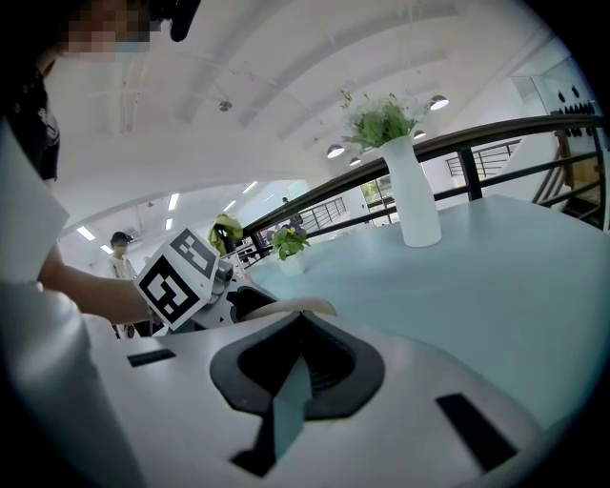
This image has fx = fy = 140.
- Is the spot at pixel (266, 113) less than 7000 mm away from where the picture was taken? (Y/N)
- Y.
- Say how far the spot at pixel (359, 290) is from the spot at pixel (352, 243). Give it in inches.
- 10.6 in.
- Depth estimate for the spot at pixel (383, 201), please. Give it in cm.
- 624.2 cm.
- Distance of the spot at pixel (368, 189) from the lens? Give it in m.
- 6.327 m.
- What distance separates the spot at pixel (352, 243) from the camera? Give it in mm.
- 492 mm.
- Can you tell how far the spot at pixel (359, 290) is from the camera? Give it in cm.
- 24.3 cm.
